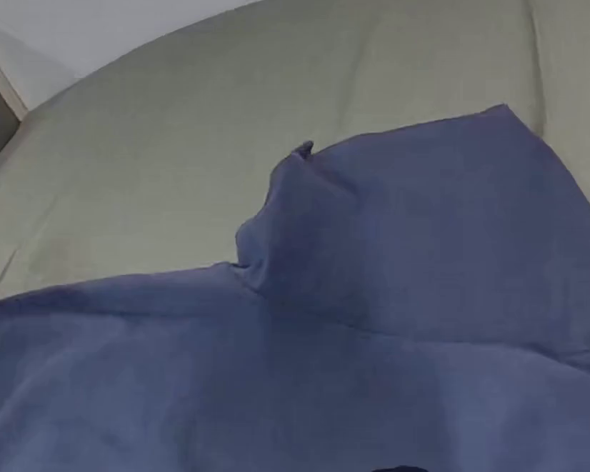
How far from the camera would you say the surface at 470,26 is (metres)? 0.386 metres
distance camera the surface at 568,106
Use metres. 0.248 metres
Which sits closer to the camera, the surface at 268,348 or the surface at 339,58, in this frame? the surface at 268,348
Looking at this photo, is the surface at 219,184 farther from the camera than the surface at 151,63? no
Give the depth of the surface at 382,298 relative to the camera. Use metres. 0.193 metres
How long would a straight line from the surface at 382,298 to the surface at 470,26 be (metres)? 0.358 metres
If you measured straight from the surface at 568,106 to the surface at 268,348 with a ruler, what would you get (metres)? 0.270 metres
